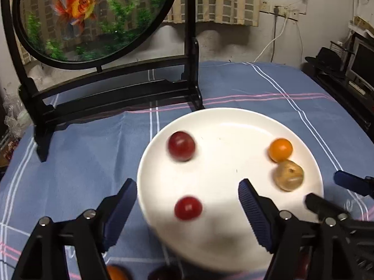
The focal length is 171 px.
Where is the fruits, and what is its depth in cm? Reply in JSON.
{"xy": [280, 149], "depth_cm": 22.2}
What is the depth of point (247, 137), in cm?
27.6
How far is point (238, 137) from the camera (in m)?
0.28
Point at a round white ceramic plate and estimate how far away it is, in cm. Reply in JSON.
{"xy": [231, 126], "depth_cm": 28.7}
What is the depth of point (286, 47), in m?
0.90
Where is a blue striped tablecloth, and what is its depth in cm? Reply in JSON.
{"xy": [215, 90], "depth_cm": 37.7}
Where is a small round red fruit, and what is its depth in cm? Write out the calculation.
Location: (188, 208)
Edge pixels: (173, 208), (202, 208)
Size in pixels = 202 - 173 = 29 px
Actual size ~ 3.1 cm
Distance = focal length * actual size / size in pixels = 171 * 3.1 / 29 = 18.3 cm
